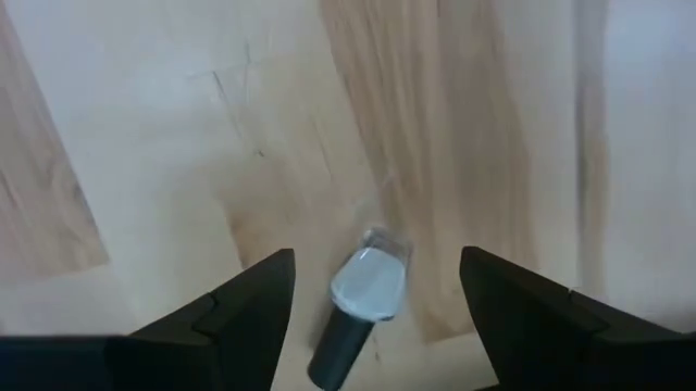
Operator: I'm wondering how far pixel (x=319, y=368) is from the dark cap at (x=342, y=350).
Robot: around 0.5 inches
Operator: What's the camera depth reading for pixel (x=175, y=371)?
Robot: around 1.8 inches
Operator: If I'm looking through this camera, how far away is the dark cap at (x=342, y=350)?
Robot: around 5.3 inches
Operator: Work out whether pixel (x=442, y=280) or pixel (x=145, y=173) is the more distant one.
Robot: pixel (x=442, y=280)
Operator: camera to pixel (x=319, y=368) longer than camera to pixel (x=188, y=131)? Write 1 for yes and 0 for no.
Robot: 1
